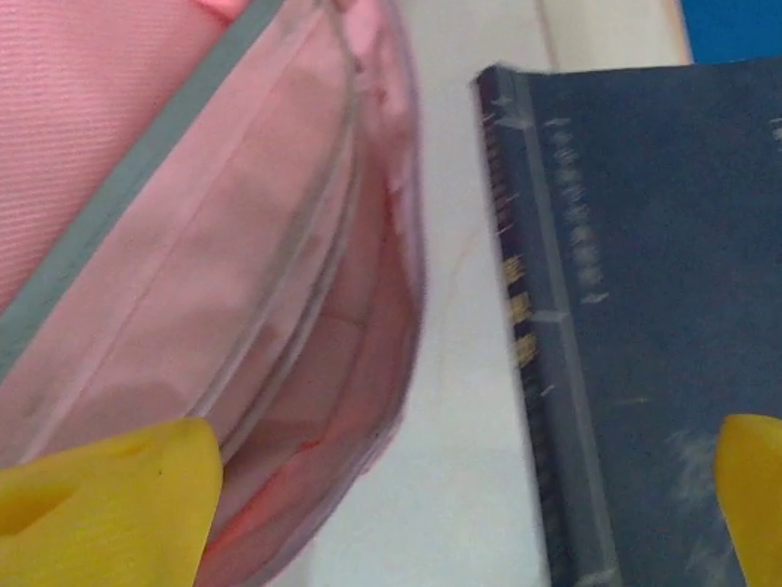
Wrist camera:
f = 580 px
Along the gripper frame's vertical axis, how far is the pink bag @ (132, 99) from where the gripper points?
30 mm up
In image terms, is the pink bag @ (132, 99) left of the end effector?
Yes
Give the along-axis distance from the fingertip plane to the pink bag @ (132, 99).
114 mm
